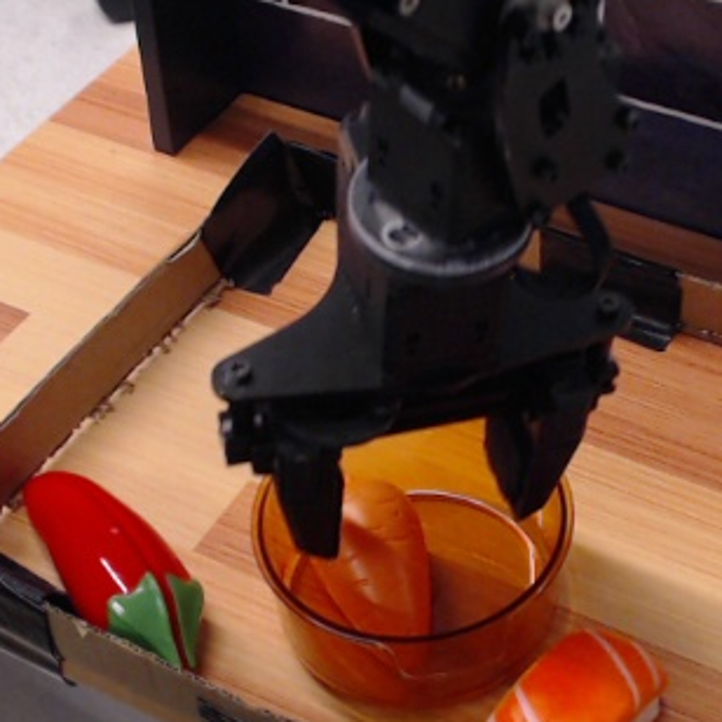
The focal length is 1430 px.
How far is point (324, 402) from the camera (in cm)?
34.7
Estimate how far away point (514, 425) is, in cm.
37.7
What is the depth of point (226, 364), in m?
0.328
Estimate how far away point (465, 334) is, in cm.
32.3
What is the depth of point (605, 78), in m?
0.276
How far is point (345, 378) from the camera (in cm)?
32.9
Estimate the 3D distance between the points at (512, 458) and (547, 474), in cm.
1.4
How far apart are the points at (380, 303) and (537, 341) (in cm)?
4.5
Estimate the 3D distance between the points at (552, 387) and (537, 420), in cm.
0.9
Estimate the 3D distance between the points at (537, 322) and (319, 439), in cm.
6.0
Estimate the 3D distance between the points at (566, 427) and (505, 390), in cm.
1.9
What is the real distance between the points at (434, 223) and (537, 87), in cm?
4.3
